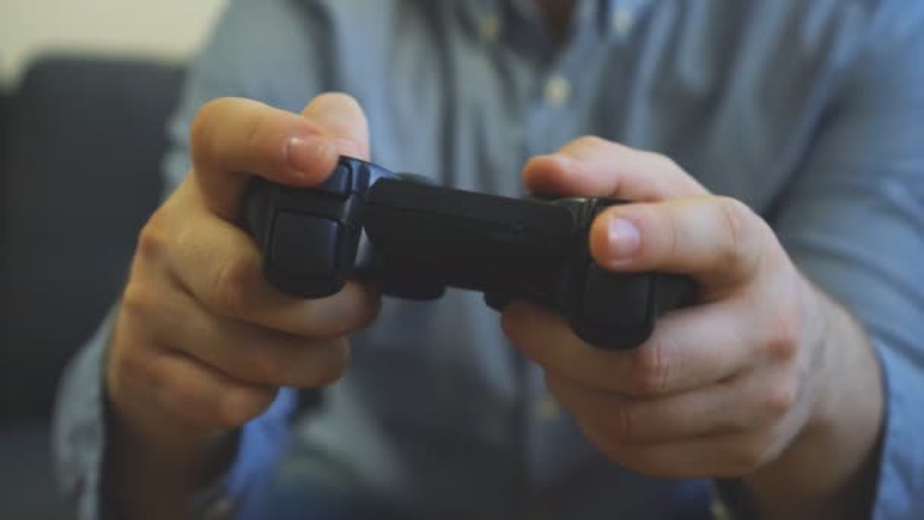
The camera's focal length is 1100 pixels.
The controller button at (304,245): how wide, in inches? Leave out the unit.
0.9

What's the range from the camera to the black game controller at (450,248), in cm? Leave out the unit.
37.9

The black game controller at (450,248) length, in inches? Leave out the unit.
6.0

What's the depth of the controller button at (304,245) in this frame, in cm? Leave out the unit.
36.6

